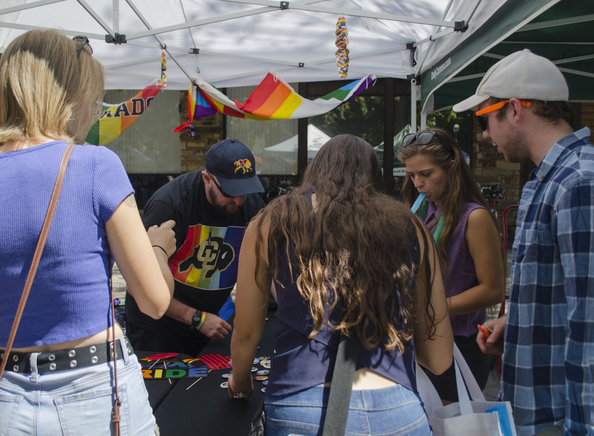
Prompt: How far is the sunglasses on woman's head at pixel (424, 140) to the blonde woman in purple top at pixel (457, 242)? Use feet.
Response: 1.1

Prompt: Sanity check: how long is the sunglasses on woman's head at pixel (424, 140) really? Use feet.
Response: 0.5

Prompt: Of the navy baseball cap at pixel (233, 167) and the orange sunglasses at pixel (499, 107), which lies nearer to the camera?
Response: orange sunglasses

